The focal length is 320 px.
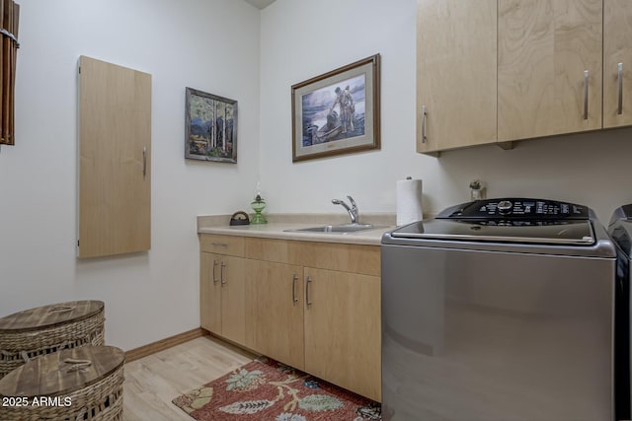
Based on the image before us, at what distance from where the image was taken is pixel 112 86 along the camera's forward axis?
6.67 feet

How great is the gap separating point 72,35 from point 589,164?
287cm

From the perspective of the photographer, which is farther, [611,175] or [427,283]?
[611,175]

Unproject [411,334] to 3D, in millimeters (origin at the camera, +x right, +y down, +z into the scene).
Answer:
(347, 453, 1158)

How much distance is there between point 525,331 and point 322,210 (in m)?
1.73

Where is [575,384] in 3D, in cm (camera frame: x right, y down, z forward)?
(72, 48, 88)

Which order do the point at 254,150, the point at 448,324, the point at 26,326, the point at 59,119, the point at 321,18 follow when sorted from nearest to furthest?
the point at 448,324
the point at 26,326
the point at 59,119
the point at 321,18
the point at 254,150

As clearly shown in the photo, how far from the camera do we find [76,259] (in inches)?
76.5

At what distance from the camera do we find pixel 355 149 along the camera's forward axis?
2295mm

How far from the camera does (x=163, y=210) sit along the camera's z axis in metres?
2.33

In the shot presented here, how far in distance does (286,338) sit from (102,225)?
135 cm

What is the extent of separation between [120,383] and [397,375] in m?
1.05

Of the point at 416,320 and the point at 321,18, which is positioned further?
the point at 321,18

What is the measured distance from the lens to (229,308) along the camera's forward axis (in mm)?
2273

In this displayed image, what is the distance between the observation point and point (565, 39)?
48.8 inches

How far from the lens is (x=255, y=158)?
9.78ft

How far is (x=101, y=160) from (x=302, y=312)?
156 centimetres

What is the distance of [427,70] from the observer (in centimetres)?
159

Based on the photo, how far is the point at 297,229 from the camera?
86.4 inches

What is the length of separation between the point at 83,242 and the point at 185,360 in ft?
3.29

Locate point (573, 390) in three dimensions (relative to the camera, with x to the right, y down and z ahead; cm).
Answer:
(71, 50, 88)

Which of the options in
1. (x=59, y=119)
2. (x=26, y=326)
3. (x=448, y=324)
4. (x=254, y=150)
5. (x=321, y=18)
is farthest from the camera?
(x=254, y=150)
